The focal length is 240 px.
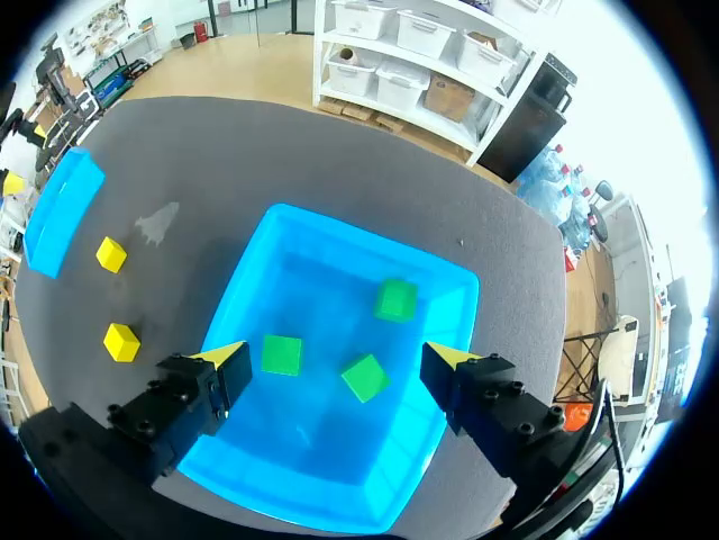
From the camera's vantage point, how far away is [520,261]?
0.828ft

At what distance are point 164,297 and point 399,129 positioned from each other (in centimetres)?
148.5

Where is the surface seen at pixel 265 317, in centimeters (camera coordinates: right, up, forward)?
(-7.1, -4.9, 20.0)

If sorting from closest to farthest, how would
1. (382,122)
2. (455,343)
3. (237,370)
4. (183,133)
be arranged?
1. (237,370)
2. (455,343)
3. (183,133)
4. (382,122)

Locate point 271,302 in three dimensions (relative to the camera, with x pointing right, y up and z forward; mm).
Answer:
(-67, -35, 205)

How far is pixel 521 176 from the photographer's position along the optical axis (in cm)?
118.4

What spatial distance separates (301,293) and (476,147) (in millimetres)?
1439

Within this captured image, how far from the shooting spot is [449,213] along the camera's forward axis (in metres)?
0.264

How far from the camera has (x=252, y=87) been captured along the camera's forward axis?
141.7 cm

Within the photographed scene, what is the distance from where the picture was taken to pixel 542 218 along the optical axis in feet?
0.931

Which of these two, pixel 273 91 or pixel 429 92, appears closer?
pixel 429 92

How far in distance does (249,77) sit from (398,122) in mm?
1401

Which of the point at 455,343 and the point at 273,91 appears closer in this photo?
the point at 455,343

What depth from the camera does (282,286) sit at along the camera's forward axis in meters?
0.212

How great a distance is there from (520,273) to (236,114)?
48.1 centimetres

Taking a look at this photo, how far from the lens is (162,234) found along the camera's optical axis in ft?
0.736

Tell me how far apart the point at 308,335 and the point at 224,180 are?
0.211 m

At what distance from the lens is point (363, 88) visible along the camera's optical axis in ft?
3.668

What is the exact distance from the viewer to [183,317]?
0.647ft

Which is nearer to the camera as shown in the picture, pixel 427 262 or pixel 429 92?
pixel 427 262

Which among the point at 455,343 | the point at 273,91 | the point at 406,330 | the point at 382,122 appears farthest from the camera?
the point at 273,91

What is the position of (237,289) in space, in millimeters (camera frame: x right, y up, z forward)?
(-71, -18, 145)

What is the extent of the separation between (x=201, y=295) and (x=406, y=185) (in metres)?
0.261
